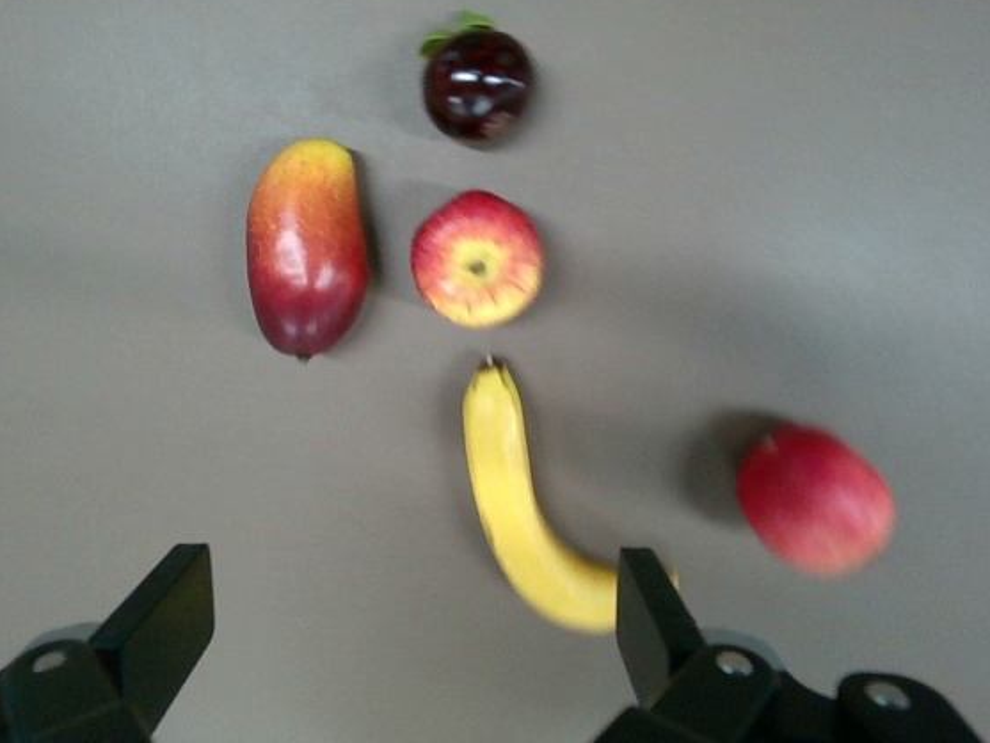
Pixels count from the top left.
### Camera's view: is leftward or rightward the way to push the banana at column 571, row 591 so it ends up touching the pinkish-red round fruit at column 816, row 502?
Rightward.

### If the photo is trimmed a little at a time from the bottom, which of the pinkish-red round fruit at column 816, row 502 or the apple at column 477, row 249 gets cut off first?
The pinkish-red round fruit.

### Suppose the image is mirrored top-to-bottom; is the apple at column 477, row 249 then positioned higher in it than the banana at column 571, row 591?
No.

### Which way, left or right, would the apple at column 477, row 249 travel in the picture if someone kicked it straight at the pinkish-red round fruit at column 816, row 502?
Right.

